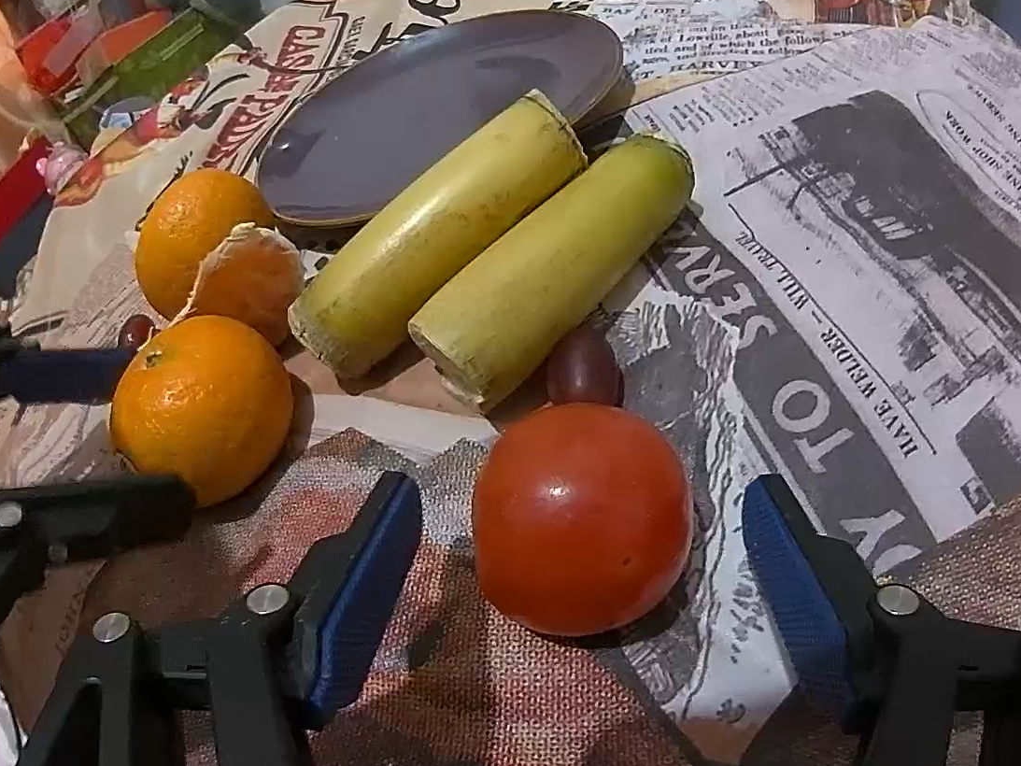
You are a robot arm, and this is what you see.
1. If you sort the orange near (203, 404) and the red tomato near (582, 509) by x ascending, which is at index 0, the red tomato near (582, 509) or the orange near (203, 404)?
The orange
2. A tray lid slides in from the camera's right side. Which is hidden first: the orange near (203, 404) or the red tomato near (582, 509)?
The red tomato
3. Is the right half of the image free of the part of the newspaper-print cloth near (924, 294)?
No
